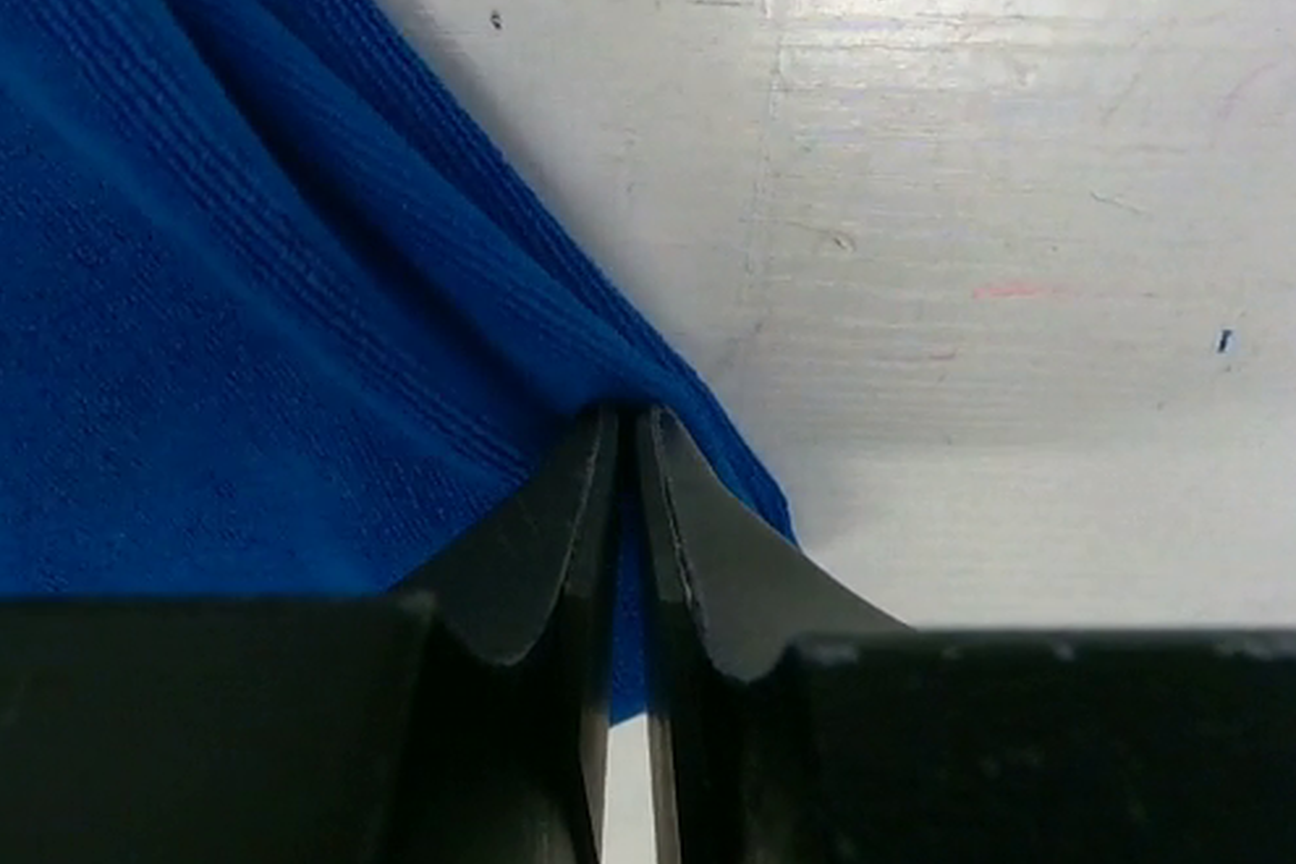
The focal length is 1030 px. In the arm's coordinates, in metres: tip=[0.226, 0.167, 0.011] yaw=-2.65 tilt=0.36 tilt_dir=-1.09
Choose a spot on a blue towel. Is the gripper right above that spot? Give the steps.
Blue towel: pixel (168, 294)
Where the gripper would land: (624, 405)
Gap right in the picture ≈ -0.059 m
Gap up in the picture ≈ 0.025 m
Picture right, in the arm's axes = (cos(yaw), sin(yaw)) = (cos(-2.65), sin(-2.65)) = (-0.882, -0.472)
Picture up, in the arm's axes = (-sin(yaw), cos(yaw)) = (0.472, -0.882)
Move = gap right × picture right + gap up × picture up = -0.059 × (-0.882, -0.472) + 0.025 × (0.472, -0.882) = (0.064, 0.006) m
Target = tip + move = (0.226, 0.167) + (0.064, 0.006) = (0.290, 0.173) m
Distance to move = √(0.064² + 0.006²) = 0.064 m
Lined up (within 0.02 m)? 0.064 ≥ 0.02, so no
